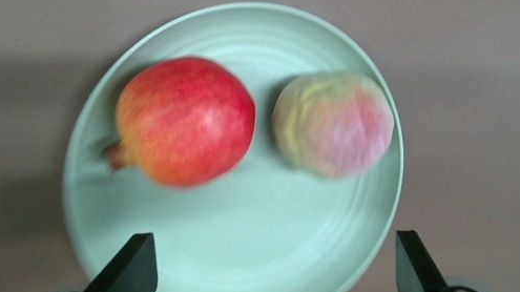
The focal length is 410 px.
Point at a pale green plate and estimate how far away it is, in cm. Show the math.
Pixel: (248, 284)
Endpoints: (64, 171), (402, 171)
Span in the image = 402 - 64 = 338 px
Real span: about 22.8 cm
Depth = focal length * real span / span in the image = 410 * 22.8 / 338 = 27.7 cm
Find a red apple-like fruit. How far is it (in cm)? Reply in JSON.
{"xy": [184, 120], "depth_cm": 21.8}
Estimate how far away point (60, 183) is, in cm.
25.3
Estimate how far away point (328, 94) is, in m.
0.252
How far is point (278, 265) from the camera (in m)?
0.298
